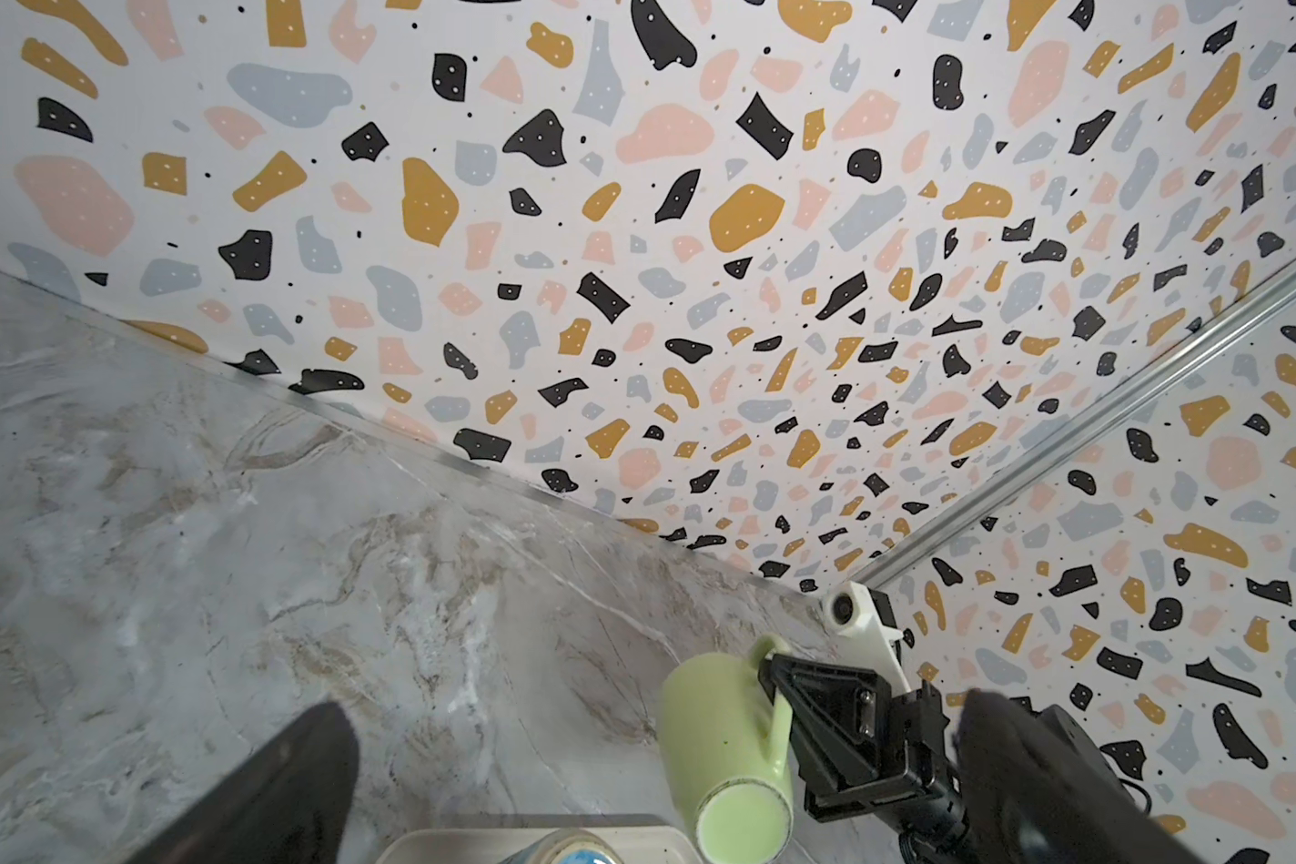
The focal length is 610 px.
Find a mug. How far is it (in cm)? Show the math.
Pixel: (727, 746)
Opposite edges: (661, 755), (788, 753)
Apparent size = √((788 - 661)² + (755 - 753)²) = 127 px
Actual size ≈ 7.8 cm
Distance = focal length × actual size / apparent size = 610 × 7.8 / 127 = 37.5 cm
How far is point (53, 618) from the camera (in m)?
0.30
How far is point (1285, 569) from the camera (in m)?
0.70
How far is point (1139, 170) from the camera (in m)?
0.61
